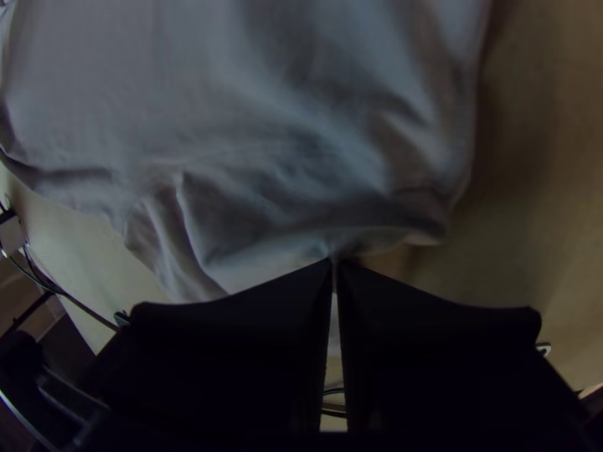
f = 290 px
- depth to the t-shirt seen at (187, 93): 5.2 inches
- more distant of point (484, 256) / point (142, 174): Point (142, 174)
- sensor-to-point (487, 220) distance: 4.8 inches
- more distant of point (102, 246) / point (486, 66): Point (102, 246)
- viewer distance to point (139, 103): 5.6 inches
